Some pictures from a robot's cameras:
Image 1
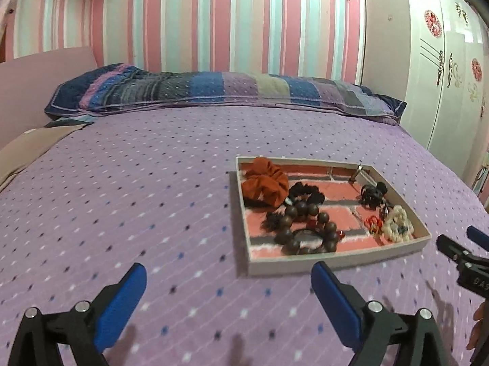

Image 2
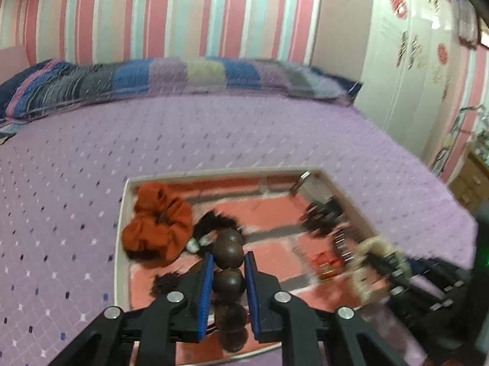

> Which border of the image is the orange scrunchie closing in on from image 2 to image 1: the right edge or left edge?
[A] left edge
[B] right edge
B
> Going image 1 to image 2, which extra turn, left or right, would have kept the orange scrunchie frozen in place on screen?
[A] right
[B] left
B
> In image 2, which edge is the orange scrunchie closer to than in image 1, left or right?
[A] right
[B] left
B
